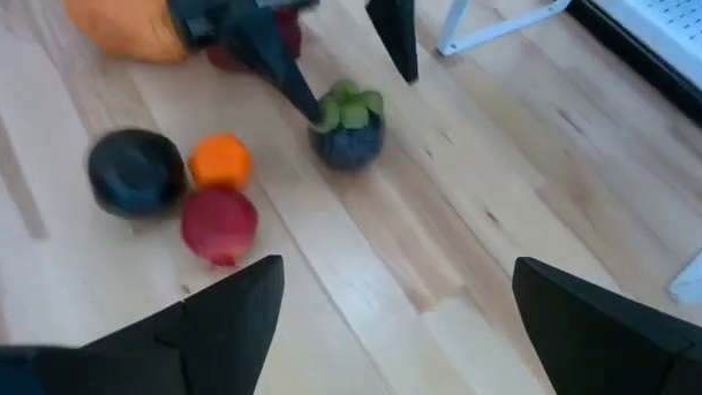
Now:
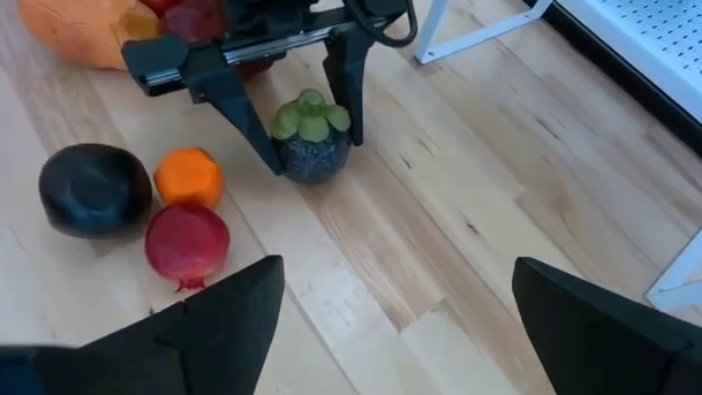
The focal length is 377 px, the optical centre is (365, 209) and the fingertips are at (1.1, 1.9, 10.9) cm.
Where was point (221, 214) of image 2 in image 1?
[250, 197]
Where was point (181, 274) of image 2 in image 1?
[213, 253]
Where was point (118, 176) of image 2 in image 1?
[157, 160]
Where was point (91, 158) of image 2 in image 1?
[134, 142]
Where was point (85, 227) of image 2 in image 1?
[127, 207]
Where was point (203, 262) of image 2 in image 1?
[234, 241]
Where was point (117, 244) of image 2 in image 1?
[155, 223]
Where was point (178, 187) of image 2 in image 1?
[210, 170]
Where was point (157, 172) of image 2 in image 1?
[191, 156]
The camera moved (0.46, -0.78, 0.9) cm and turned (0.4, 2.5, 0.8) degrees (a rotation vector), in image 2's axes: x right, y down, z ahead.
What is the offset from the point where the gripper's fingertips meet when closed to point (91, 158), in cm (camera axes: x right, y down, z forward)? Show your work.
Match in image 1: (134, 142)
Lens distortion: small
Corrected for the turn = (134, 142) rotated by (-0.4, -2.5, -0.8) degrees = (110, 146)
Disparity in x = 110 - 91 = 19 px
Pixels from centre = 110 - 365 = -255 px
Depth = (focal length * move right - pixels from centre * move ahead) / disparity = (377 * 0.46 - (-255) * 0.9) / 19 = (173.42 - (-229.5)) / 19 = 402.92 / 19 = 21.2 cm
Right of the camera ≈ -15.6 cm
Down from the camera ≈ -2.9 cm
Offset = (right, down, depth) - fingertips = (-15.6, -2.9, 21.2) - (1.1, 1.9, 10.9) = (-16.7, -4.8, 10.3) cm
Is that point where the fingertips would close? no
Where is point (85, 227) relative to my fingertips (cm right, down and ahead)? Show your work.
Match in image 1: (127, 207)
Lens distortion: small, but the parallax is too slight for a reliable depth
Estimated depth ≈ 20.8 cm
Right of the camera ≈ -15.7 cm
Down from the camera ≈ 1.0 cm
Offset = (right, down, depth) - fingertips = (-15.7, 1.0, 20.8) - (1.1, 1.9, 10.9) = (-16.8, -0.9, 9.9) cm
Is that point where the fingertips would close? no
